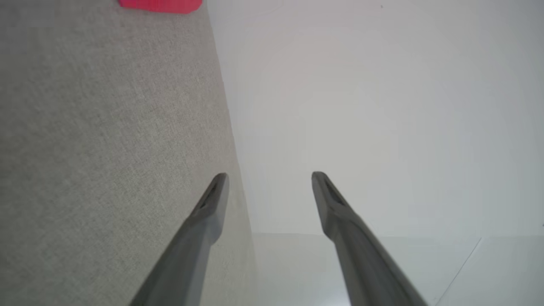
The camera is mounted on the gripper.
Tell me the distance from the viewpoint to the point at (109,149). Answer in a sentence. Answer: The point at (109,149) sits about 5.6 in away.
how far apart the point at (305,106) and the point at (242,96)
Tell me briefly. Answer: Estimated: 6.9 in.
Tell me if the point at (409,101) is beyond 10 in from the camera. (yes/no) Answer: Yes.
Give the range difference of the point at (242,96) relative to the point at (74,177). Answer in a sentence. Answer: My estimate is 18.2 in.
The point at (456,107) is how far from the point at (409,101)? Tell me briefly. Answer: About 4.7 in apart.
What distance separates the point at (109,149) from the point at (74,177)? Tell me briefly. Answer: Estimated: 1.1 in.
